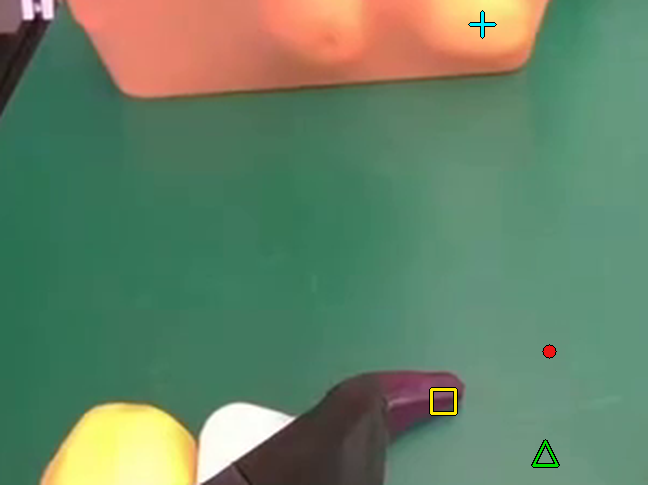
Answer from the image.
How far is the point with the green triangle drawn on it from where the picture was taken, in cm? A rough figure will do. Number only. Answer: 25
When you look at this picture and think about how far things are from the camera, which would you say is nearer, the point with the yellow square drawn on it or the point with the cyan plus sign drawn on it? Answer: point with the yellow square drawn on it
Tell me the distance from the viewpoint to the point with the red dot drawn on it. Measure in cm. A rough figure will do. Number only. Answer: 28
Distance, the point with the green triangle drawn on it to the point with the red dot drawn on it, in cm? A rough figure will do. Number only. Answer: 5
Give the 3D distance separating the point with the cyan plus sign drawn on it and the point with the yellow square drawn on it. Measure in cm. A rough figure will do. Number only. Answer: 22
